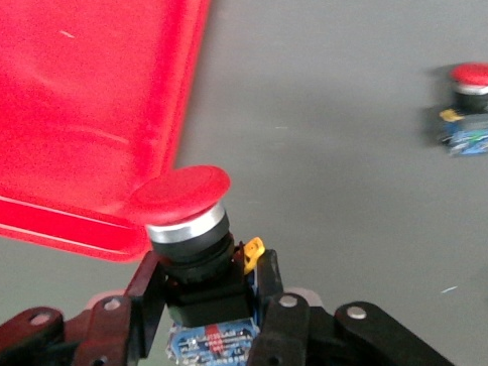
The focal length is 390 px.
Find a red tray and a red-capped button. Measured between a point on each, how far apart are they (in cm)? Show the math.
Red tray: at (58, 8), depth: about 33.1 cm
Red-capped button: at (168, 200), depth: about 13.4 cm
Gap across the image: about 18.5 cm
Depth gap = 33.1 - 13.4 = 19.7 cm
Straight-line distance = sqrt(gap across the image^2 + depth gap^2) = sqrt(18.5^2 + 19.7^2) = 27.0 cm
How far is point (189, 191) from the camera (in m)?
0.138
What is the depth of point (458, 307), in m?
0.447
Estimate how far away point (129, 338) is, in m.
0.099
